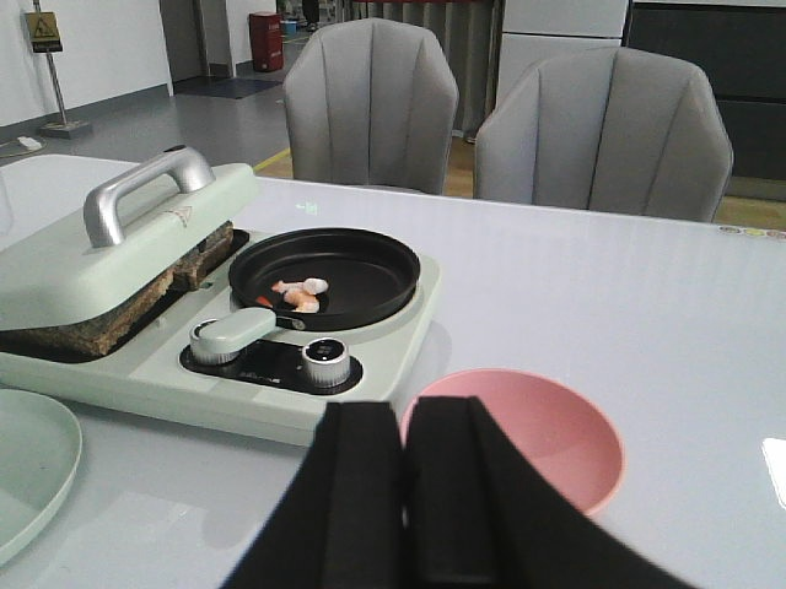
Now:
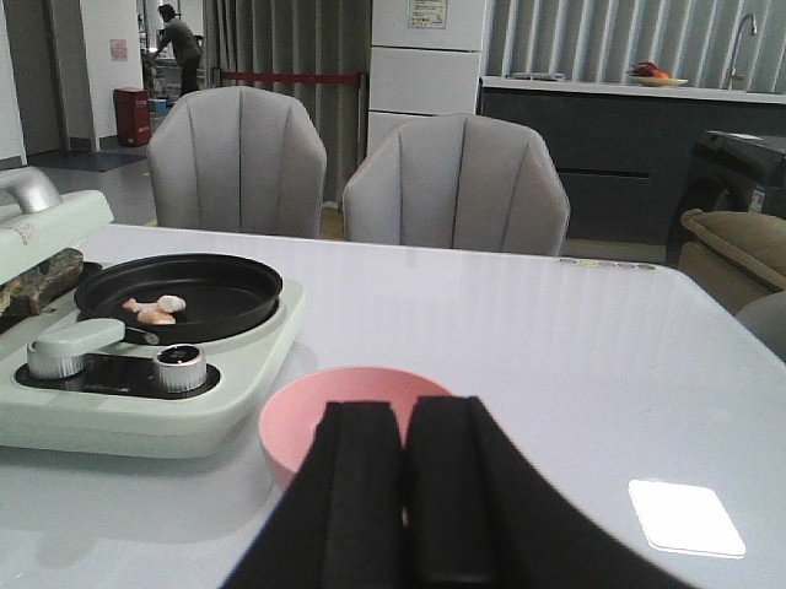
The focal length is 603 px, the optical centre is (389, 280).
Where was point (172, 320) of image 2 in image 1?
[316, 303]
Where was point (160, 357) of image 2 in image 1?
[308, 352]
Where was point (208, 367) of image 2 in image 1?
[351, 360]
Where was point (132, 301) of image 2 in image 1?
[279, 283]
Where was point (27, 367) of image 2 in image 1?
[190, 350]
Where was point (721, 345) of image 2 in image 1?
out of view
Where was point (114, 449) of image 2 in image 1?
[267, 435]
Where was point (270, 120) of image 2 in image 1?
[402, 54]
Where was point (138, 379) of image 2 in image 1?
[287, 369]
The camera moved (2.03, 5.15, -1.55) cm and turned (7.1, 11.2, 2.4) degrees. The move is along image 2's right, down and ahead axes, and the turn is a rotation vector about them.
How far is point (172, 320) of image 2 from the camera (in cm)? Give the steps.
Match in image 1: (316, 303)
Lens distortion: small
Corrected for the turn = (316, 303) rotated by (-7.1, -11.2, -2.4) degrees = (193, 387)
Parallax in y = 387 - 320 = 67 px
Pixels from centre = 387 - 280 = 107 px
Depth = (focal length * move down - pixels from centre * move ahead) / parallax = (603 * 5.15 - 107 * (-1.55)) / 67 = (3105.45 - (-165.85)) / 67 = 3271.3 / 67 = 48.8 cm
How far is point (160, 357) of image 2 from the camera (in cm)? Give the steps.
Match in image 1: (308, 352)
Lens distortion: small
Corrected for the turn = (308, 352) rotated by (-7.1, -11.2, -2.4) degrees = (184, 441)
Parallax in y = 441 - 357 = 84 px
Pixels from centre = 441 - 280 = 161 px
Depth = (focal length * move down - pixels from centre * move ahead) / parallax = (603 * 5.15 - 161 * (-1.55)) / 84 = (3105.45 - (-249.55)) / 84 = 3355 / 84 = 39.9 cm
